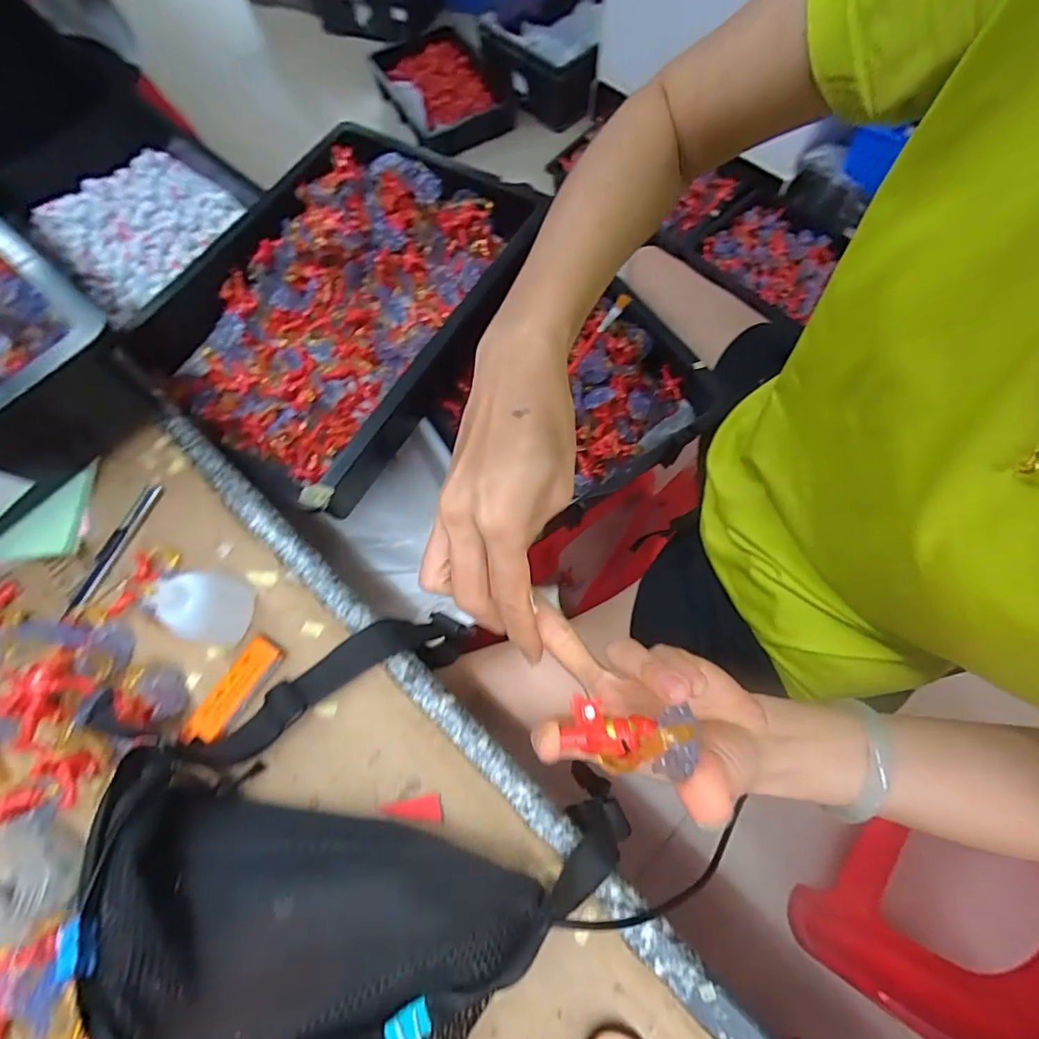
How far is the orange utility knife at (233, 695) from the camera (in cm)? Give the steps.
Edge pixels: (269, 639), (188, 740)
Actual span parallel to the image plane ≈ 8.7 cm
Apparent span = √((269 - 188)² + (740 - 639)²) = 129 px
Focal length ≈ 530 px
Distance = focal length · actual span / apparent span = 530 · 8.7 / 129 = 35.7 cm
